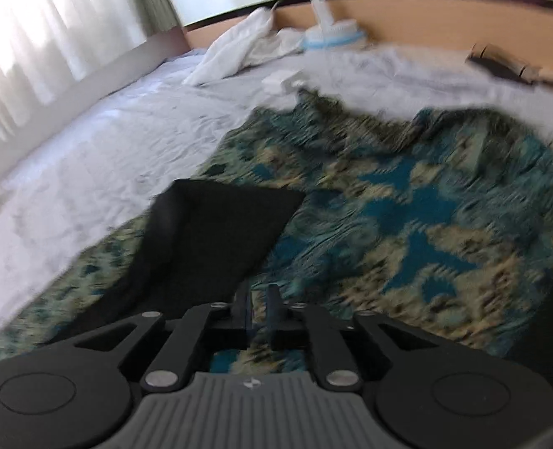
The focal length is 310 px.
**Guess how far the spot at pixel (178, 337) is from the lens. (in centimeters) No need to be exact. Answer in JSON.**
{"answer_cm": 7}

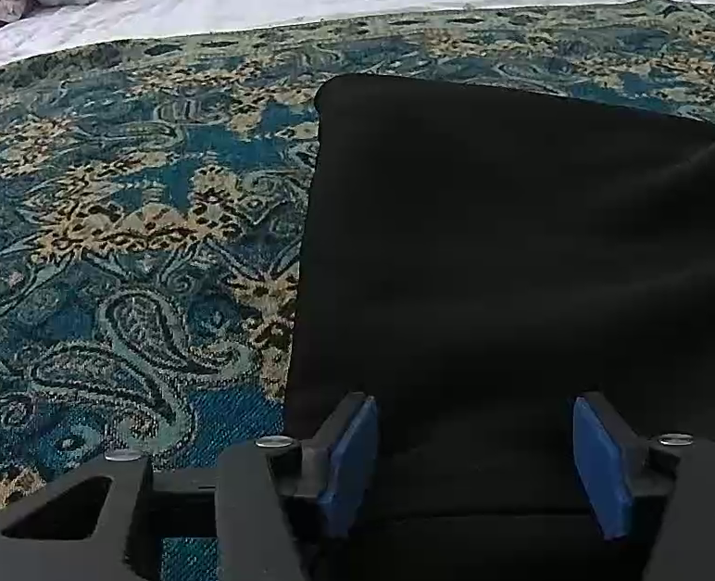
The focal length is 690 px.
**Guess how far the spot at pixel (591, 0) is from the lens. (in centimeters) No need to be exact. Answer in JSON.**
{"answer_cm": 64}

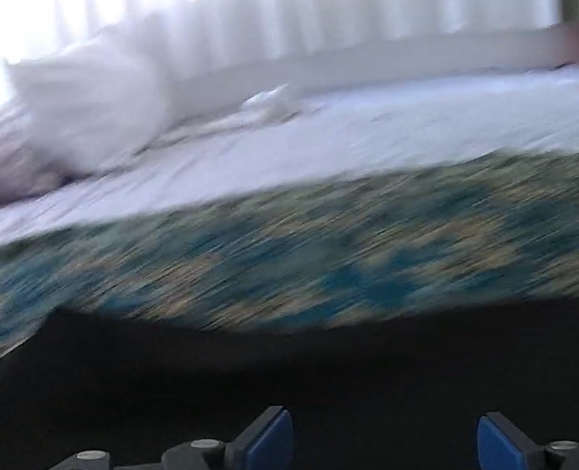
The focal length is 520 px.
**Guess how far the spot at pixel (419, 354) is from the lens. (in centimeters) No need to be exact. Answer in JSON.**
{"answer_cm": 23}

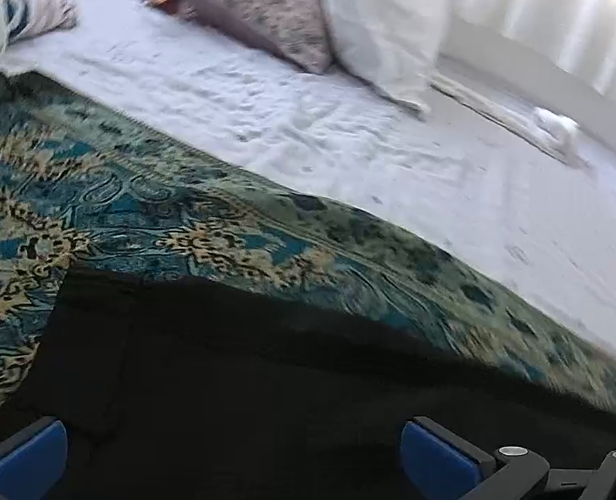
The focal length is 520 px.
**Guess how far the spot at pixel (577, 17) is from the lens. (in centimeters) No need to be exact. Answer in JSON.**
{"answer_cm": 120}

